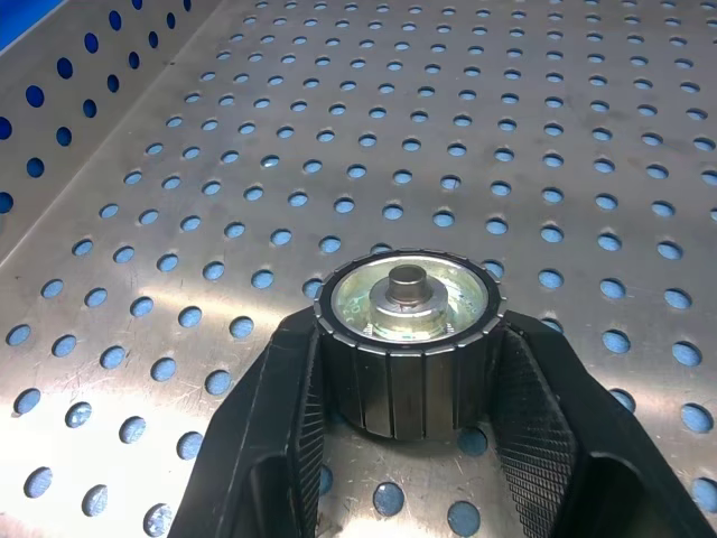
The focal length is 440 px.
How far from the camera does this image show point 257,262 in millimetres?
135

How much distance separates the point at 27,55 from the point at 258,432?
0.155 metres

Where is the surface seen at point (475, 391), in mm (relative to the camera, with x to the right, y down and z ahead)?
(24, 24, 85)

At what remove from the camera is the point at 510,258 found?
0.425 feet

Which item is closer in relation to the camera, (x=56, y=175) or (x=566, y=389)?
(x=566, y=389)

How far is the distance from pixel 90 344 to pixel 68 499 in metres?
0.039

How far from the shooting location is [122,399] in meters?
0.112

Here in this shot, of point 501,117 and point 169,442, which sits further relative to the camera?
point 501,117

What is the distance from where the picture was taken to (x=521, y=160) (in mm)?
154

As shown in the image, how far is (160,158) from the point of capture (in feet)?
0.557

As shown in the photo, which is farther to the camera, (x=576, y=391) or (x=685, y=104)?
(x=685, y=104)

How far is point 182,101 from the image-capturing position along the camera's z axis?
19.1 cm

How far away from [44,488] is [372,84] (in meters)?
0.173

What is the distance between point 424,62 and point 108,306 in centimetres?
15.9

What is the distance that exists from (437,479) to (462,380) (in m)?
0.028

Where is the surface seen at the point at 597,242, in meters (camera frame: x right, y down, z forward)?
(0.073, -0.008, 0.131)

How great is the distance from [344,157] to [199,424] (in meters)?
0.100

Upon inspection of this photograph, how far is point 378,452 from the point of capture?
99 mm

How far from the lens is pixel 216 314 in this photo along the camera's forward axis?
0.125 metres

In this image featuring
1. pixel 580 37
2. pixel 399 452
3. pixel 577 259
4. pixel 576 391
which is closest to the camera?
pixel 576 391

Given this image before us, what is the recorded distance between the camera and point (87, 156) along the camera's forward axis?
0.171 m

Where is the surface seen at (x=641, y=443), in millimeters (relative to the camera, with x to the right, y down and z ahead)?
(39, 23, 59)

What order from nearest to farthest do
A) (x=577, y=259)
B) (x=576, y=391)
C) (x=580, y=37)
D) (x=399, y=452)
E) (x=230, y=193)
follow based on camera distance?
1. (x=576, y=391)
2. (x=399, y=452)
3. (x=577, y=259)
4. (x=230, y=193)
5. (x=580, y=37)
